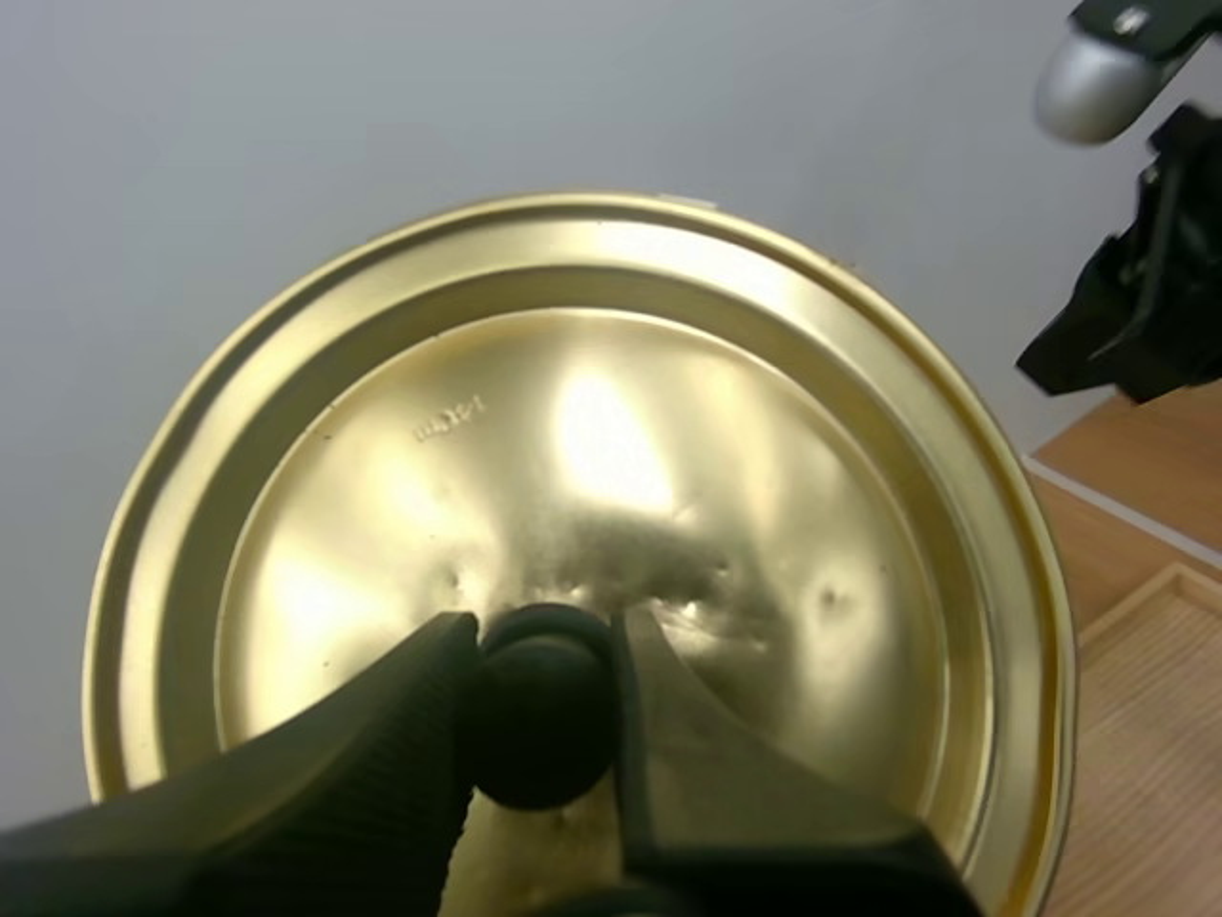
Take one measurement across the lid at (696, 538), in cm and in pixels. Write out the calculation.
Real span ≈ 16.3 cm
Edge pixels: (139, 466), (1061, 586)
Span in the image = √((1061 − 139)² + (586 − 466)²) = 930 px
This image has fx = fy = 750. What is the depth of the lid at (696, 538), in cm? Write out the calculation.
Distance = focal length × real span / span in the image = 750 × 16.3 / 930 = 13.1 cm
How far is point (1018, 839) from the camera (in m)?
0.121
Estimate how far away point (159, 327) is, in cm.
30.4
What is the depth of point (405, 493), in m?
0.143
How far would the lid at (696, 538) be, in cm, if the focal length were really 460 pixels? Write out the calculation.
Distance = focal length × real span / span in the image = 460 × 16.3 / 930 = 8.1 cm
